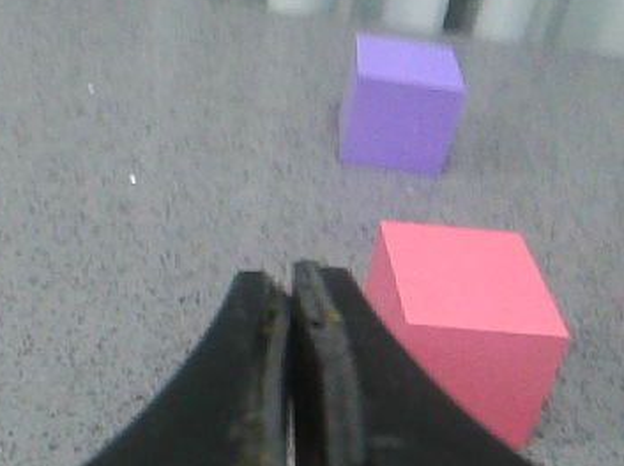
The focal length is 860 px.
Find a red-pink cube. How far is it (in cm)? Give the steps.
Location: (460, 293)
Edge pixels: (398, 223), (551, 387)
Size in pixels = √((551 − 398)² + (387 − 223)²) = 224 px
Physical size ≈ 8.2 cm
Distance from the camera = focal length × physical size / size in pixels = 860 × 8.2 / 224 = 31.5 cm
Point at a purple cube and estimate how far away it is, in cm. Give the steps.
Location: (402, 106)
Edge pixels: (393, 169), (412, 41)
Size in pixels = √((412 − 393)² + (169 − 41)²) = 129 px
Physical size ≈ 7.7 cm
Distance from the camera = focal length × physical size / size in pixels = 860 × 7.7 / 129 = 51.3 cm
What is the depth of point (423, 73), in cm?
48.7
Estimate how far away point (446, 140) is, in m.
0.496
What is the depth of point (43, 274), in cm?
38.4
